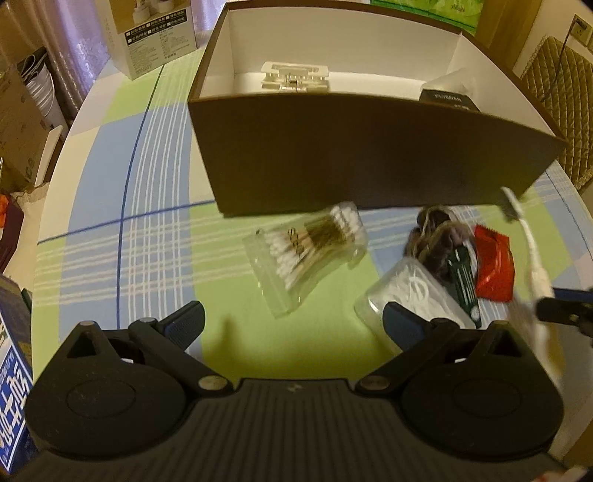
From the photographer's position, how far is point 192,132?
286 millimetres

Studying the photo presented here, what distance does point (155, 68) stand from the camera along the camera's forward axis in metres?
0.36

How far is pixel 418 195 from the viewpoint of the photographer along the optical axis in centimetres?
23.0

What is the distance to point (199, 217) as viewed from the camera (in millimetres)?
236

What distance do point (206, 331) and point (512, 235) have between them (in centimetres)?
32.7

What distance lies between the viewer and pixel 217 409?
1.94 inches

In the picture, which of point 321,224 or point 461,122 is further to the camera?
point 321,224

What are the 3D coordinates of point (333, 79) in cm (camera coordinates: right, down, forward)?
(5.5, -22.1, 34.3)

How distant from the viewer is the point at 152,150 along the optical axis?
27.2 cm

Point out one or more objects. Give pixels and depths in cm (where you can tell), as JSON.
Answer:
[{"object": "clear case", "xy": [412, 297]}, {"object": "red packet", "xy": [494, 267], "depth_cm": 19.3}, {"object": "dark tube", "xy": [463, 282], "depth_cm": 18.6}, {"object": "tablecloth", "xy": [111, 221], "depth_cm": 22.8}]

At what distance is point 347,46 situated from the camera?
0.31 metres

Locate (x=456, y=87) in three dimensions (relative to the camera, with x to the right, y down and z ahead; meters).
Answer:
(0.217, -0.199, 0.283)

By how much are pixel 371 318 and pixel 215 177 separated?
0.15 meters

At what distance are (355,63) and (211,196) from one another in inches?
11.31

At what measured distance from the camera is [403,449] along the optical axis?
3.7 cm

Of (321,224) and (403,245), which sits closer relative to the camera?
(321,224)

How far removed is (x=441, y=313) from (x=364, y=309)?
59 millimetres

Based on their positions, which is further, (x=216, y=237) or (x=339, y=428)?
(x=216, y=237)
